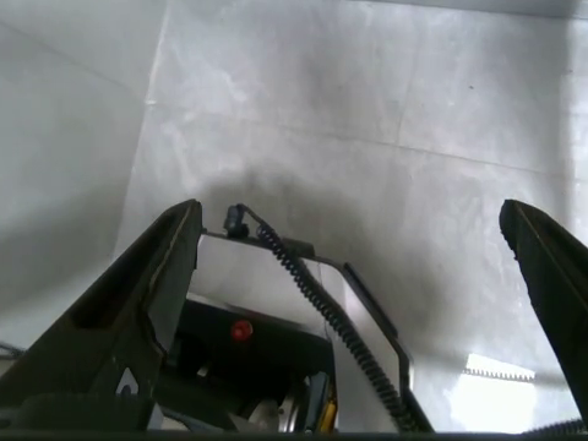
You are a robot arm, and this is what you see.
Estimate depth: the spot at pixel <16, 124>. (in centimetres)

67.0 centimetres

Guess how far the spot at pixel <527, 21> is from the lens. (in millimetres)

682 millimetres

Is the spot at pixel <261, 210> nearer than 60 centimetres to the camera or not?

No

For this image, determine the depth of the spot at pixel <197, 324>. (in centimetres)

57.2 centimetres

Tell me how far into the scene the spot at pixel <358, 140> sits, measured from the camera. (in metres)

0.766 metres

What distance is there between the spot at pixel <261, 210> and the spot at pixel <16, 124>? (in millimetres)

426 millimetres

